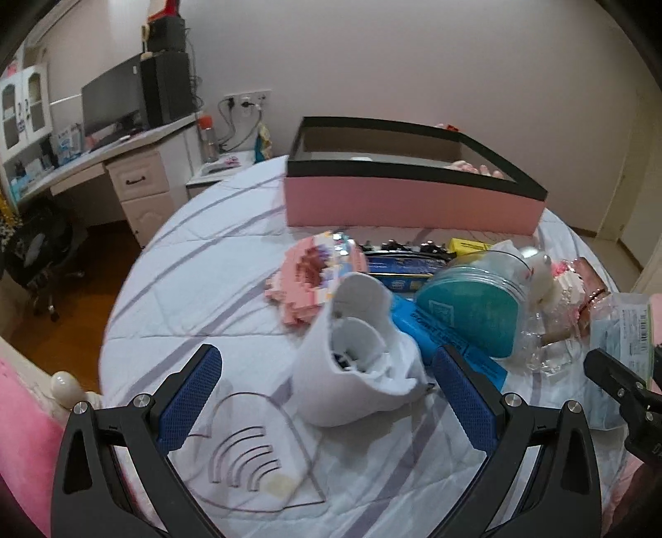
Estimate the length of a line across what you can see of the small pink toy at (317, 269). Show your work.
Physical size ≈ 5.4 cm
Endpoints: (280, 303), (351, 239)
Size in pixels = √((351 - 280)² + (303 - 239)²) = 96 px
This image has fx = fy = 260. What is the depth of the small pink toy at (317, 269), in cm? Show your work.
Distance = focal length · physical size / size in pixels = 260 · 5.4 / 96 = 14.6 cm
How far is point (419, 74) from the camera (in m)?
0.982
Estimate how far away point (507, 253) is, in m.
0.126
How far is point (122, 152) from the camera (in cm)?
69.1
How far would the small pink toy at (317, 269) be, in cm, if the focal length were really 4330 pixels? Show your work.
Distance = focal length · physical size / size in pixels = 4330 · 5.4 / 96 = 243.6 cm
